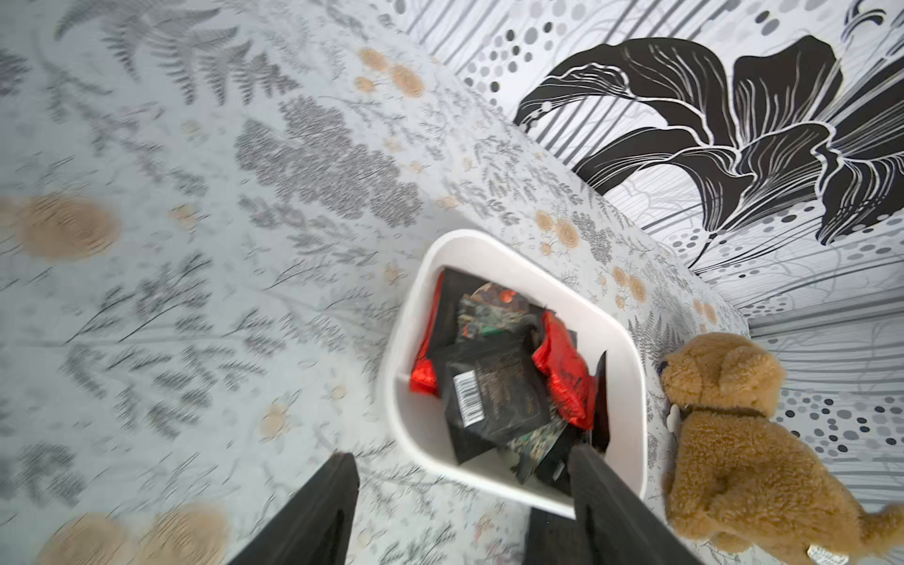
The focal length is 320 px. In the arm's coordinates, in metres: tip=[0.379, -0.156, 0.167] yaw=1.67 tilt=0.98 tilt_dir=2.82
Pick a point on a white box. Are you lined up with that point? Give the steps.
White box: pixel (488, 245)
Where the gripper would land if lowered vertically: (338, 442)
Error right in the image ≈ 0.086 m
Error up in the image ≈ 0.137 m
Image right, in the arm's axes = (cos(yaw), sin(yaw)) = (cos(1.67), sin(1.67)) = (-0.099, 0.995)
Image up, in the arm's axes = (-sin(yaw), cos(yaw)) = (-0.995, -0.099)
Move = error right × image right + error up × image up = 0.086 × (-0.099, 0.995) + 0.137 × (-0.995, -0.099) = (-0.145, 0.072) m
Goal = tip + move = (0.379, -0.156) + (-0.145, 0.072) = (0.234, -0.084) m
Length of the move = √((-0.145)² + 0.072²) = 0.162 m
Lined up (within 0.02 m)? 0.162 ≥ 0.02, so no
